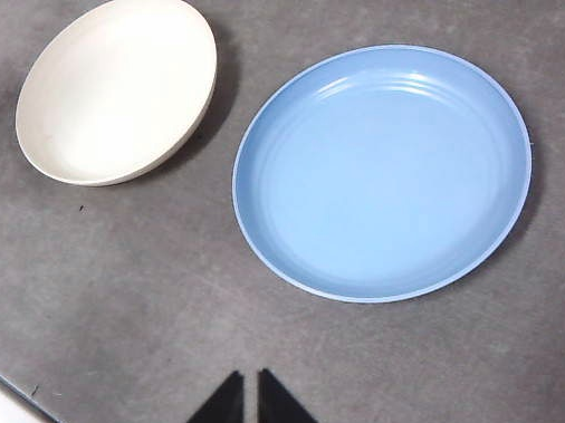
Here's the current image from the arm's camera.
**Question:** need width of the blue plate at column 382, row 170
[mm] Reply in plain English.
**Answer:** The estimated width of the blue plate at column 382, row 170 is 197 mm.

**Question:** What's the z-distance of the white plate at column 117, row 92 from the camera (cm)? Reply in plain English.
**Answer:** The camera is separated from the white plate at column 117, row 92 by 47.4 cm.

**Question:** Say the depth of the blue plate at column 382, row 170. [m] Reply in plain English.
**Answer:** From the viewpoint of this photo, the blue plate at column 382, row 170 is 0.369 m away.

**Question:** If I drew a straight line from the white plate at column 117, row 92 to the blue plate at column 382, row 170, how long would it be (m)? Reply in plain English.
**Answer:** From the white plate at column 117, row 92 to the blue plate at column 382, row 170 it is 0.262 m.

